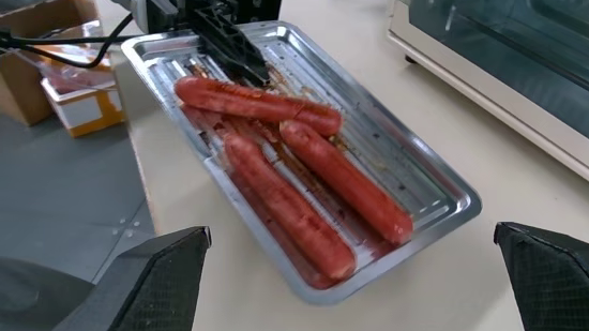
The breadth of the sausage at <319, 155> is about 1.7 centimeters.
The depth of the sausage at <319, 155> is 23.4 centimeters.
The range from the camera to the tray at <393, 156> is 26.5 centimeters.
The tray at <393, 156> and the sausage at <319, 155> are 5.5 centimeters apart.
